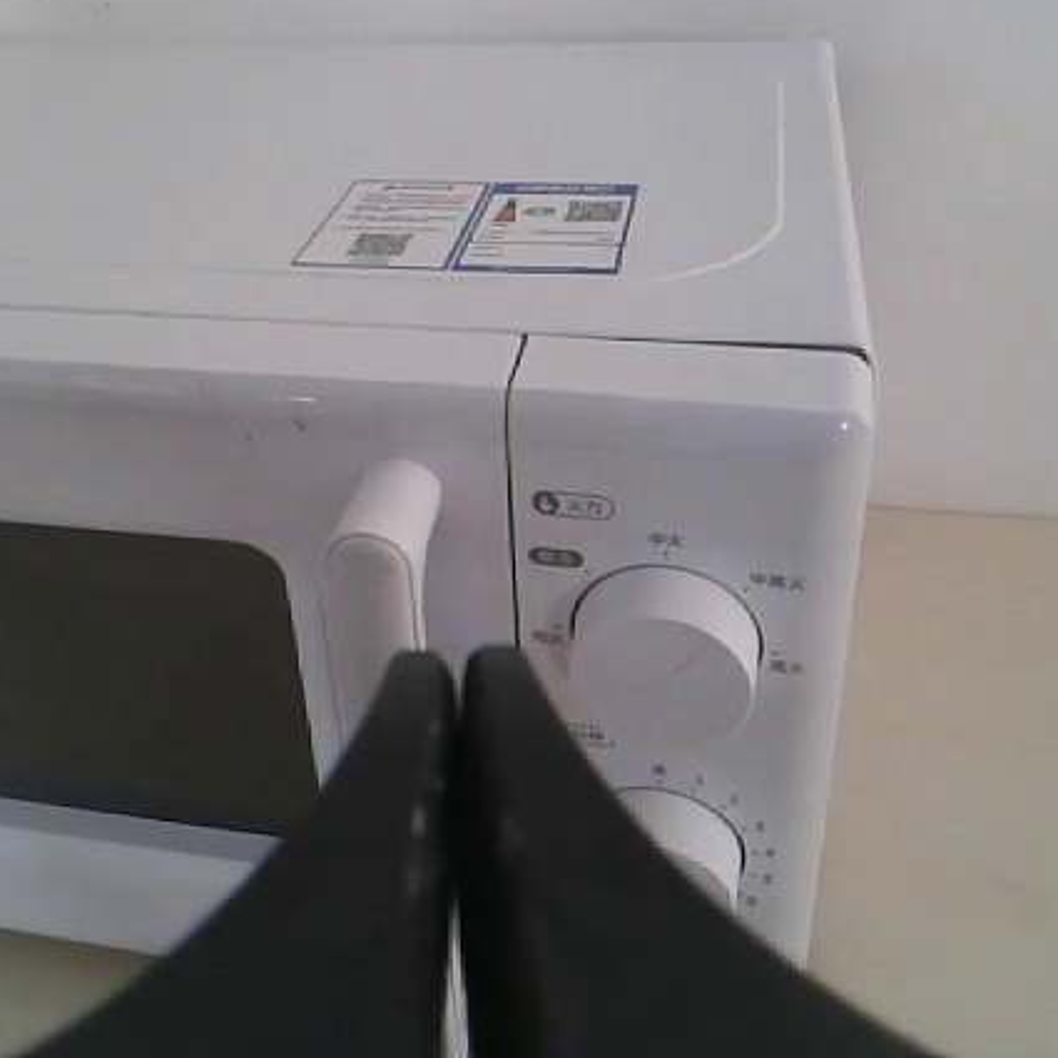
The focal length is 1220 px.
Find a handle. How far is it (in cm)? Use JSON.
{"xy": [377, 548], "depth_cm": 26.9}
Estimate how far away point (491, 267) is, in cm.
33.8
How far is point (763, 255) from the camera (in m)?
0.332
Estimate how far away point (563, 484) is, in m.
0.288
